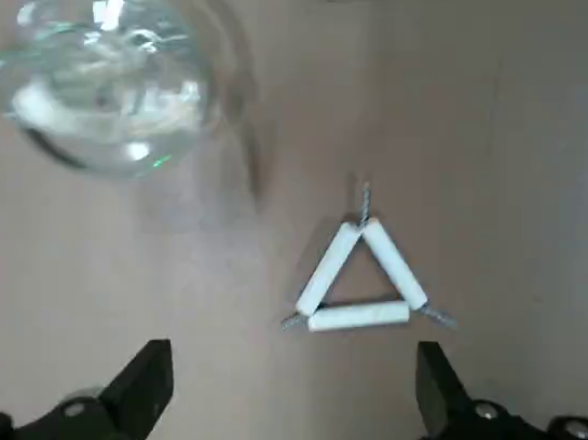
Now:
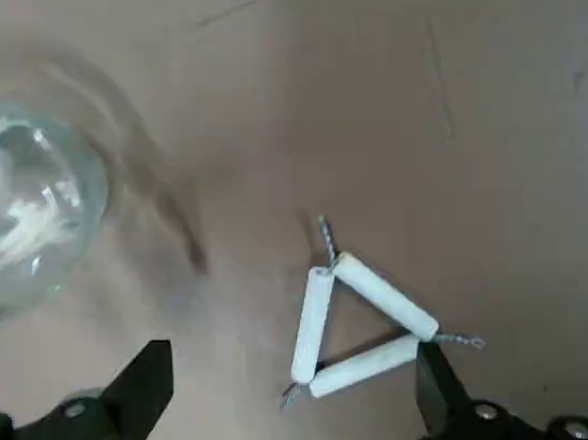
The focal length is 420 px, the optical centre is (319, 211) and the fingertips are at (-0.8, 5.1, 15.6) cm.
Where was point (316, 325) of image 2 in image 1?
[331, 270]
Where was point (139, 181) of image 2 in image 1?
[231, 109]
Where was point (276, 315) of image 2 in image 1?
[300, 252]
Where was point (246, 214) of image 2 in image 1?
[307, 163]
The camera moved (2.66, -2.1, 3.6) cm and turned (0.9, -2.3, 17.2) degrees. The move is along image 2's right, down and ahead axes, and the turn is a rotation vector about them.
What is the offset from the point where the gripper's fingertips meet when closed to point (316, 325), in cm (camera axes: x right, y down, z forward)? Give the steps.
Same point in image 1: (331, 270)
Lens distortion: small
Without the rotation = (331, 270) rotated by (-0.9, 2.3, -17.2) degrees = (366, 268)
Shift in y = 268 - 325 = -57 px
Pixels from centre = 268 - 211 = 57 px
Depth = (focal length · move down - pixels from centre · move ahead) / shift = (420 · (-2.1) - 57 · 3.6) / (-57) = (-882 - 205.2) / (-57) = -1087.2 / (-57) = 19.1 cm
Right of the camera = (x - centre x) · depth / focal length = (316 - 319) · 19.1 / 420 = -0.1 cm
Down from the camera = (y - centre y) · depth / focal length = (325 - 211) · 19.1 / 420 = 5.2 cm
From the fingertips = (right, down, depth) - fingertips = (-0.1, 5.2, 19.1) - (-0.8, 5.1, 15.6) = (0.7, 0.1, 3.5) cm
Would the fingertips close on that exact spot? no
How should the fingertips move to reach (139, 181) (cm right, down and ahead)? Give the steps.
Same point in image 1: (231, 109)
Lens distortion: small
Without the rotation = (231, 109) rotated by (-0.9, 2.3, -17.2) degrees = (224, 144)
Shift in x = 224 - 139 = 85 px
Pixels from centre = 224 - 319 = -95 px
Depth = (focal length · move right - pixels from centre · move ahead) / shift = (420 · 2.66 - (-95) · 3.6) / 85 = (1117.2 - (-342)) / 85 = 1459.2 / 85 = 17.2 cm
Right of the camera = (x - centre x) · depth / focal length = (139 - 319) · 17.2 / 420 = -7.4 cm
Down from the camera = (y - centre y) · depth / focal length = (181 - 211) · 17.2 / 420 = -1.2 cm
From the fingertips = (right, down, depth) - fingertips = (-7.4, -1.2, 17.2) - (-0.8, 5.1, 15.6) = (-6.6, -6.3, 1.6) cm
Would the fingertips close on that exact spot? no
